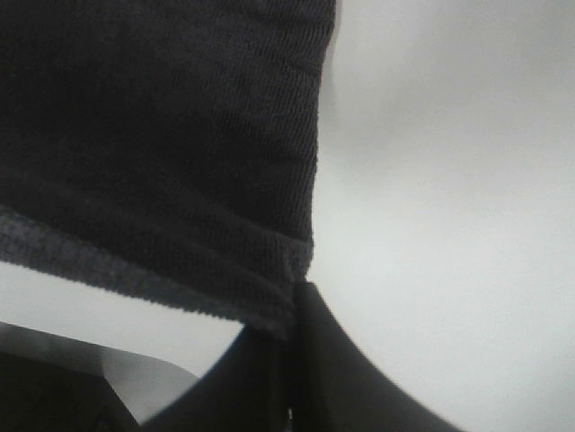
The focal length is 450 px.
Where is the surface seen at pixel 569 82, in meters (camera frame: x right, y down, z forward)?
(0.112, -0.047, 0.181)

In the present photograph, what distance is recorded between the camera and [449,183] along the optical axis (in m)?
0.203

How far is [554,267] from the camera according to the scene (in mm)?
220

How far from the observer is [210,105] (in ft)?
0.554

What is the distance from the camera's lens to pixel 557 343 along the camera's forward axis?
0.789 feet

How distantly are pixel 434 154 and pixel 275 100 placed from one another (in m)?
0.077

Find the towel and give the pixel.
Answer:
(152,135)

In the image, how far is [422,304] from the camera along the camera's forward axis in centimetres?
23.4

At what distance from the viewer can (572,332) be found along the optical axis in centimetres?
23.6

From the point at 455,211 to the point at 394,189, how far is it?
3.0 centimetres

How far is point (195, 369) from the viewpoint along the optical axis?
0.869 feet

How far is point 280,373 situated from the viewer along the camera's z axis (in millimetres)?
78

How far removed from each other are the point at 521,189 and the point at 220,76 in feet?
0.460

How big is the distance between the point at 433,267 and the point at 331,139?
8.4 cm

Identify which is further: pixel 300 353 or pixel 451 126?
pixel 451 126

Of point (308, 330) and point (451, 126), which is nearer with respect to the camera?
point (308, 330)

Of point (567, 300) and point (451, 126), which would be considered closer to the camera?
point (451, 126)

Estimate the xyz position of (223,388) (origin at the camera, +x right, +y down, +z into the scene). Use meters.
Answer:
(-0.010, 0.030, 0.071)
